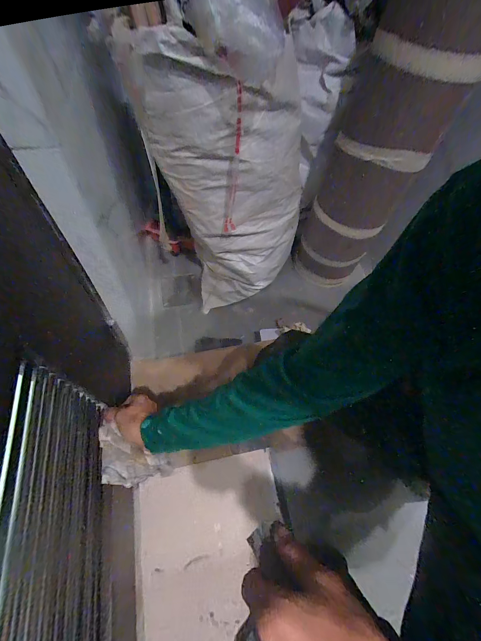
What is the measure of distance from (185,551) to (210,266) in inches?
26.41

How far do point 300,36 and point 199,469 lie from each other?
922 mm

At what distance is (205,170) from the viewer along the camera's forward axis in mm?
527

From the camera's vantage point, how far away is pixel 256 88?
0.407 meters

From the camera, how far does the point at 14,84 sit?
0.238 m

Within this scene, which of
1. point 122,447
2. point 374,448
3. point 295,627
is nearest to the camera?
point 295,627

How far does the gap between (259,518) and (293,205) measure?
76.1cm

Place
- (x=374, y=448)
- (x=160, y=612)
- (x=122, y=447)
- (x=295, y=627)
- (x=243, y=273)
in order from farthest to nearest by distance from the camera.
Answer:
(x=243, y=273) > (x=374, y=448) > (x=160, y=612) > (x=122, y=447) > (x=295, y=627)

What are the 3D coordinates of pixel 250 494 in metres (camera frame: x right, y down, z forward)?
(0.023, 0.393, 0.614)

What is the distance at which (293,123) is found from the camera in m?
0.562

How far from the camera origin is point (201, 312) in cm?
86.4

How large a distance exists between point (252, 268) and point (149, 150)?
1.264 ft

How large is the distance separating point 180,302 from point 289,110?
0.558m

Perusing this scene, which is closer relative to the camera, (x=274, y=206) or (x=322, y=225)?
(x=274, y=206)

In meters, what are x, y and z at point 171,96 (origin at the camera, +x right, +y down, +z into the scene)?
(-0.105, -0.344, 0.418)

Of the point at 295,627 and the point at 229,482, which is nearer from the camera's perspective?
the point at 295,627

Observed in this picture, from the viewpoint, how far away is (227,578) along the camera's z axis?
1.763 ft

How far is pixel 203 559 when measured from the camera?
0.549 m

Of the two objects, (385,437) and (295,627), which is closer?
(295,627)

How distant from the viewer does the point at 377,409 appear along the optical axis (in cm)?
65.5

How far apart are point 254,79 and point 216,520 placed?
80.3 centimetres

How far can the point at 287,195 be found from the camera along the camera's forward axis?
685mm

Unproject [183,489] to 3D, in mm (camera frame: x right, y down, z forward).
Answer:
(-127, 374, 600)
